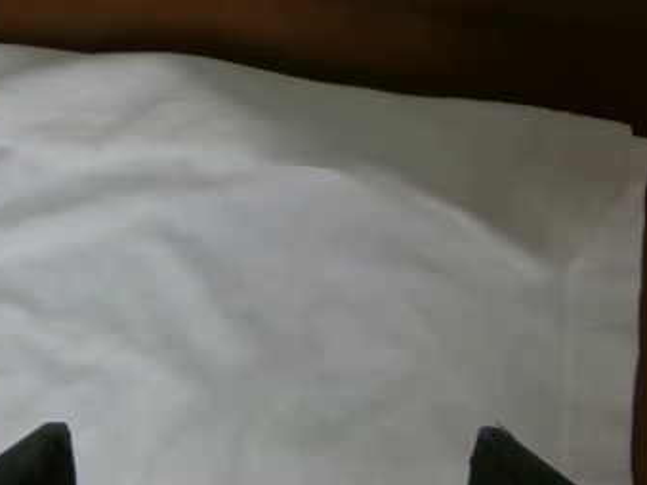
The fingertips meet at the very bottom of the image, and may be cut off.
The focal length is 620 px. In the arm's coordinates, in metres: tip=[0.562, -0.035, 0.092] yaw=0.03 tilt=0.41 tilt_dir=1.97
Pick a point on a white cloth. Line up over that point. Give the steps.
White cloth: at (281, 275)
Spot straight below the gripper: (325, 346)
Offset right in the image ~ -0.013 m
Offset up in the image ~ 0.021 m
Image right, in the arm's axes = (cos(yaw), sin(yaw)) = (cos(0.03), sin(0.03)) = (1.000, 0.030)
Image up, in the arm's axes = (-sin(yaw), cos(yaw)) = (-0.030, 1.000)
Move = offset right * image right + offset up * image up = -0.013 * (1.000, 0.030) + 0.021 * (-0.030, 1.000) = (-0.014, 0.021) m
Goal = tip + move = (0.562, -0.035) + (-0.014, 0.021) = (0.548, -0.014) m
Distance to move = sqrt((-0.014)**2 + 0.021**2) = 0.025 m
Lined up to begin with (within 0.02 m)? 0.025 >= 0.02, so no
